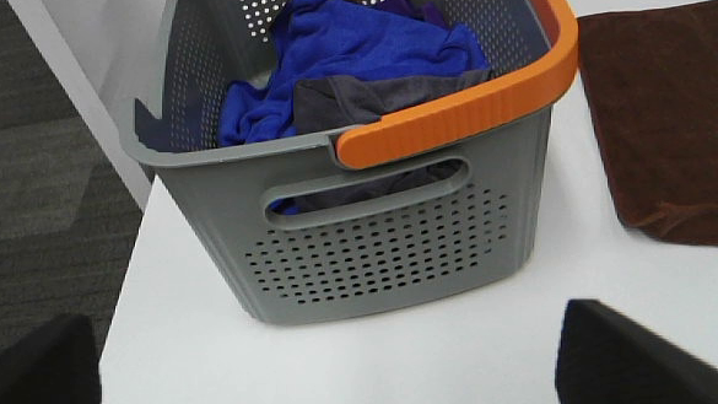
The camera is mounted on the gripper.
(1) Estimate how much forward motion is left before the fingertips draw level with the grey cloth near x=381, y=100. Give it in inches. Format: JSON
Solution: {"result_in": 16.4}
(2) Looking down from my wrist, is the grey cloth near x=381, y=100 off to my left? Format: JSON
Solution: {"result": false}
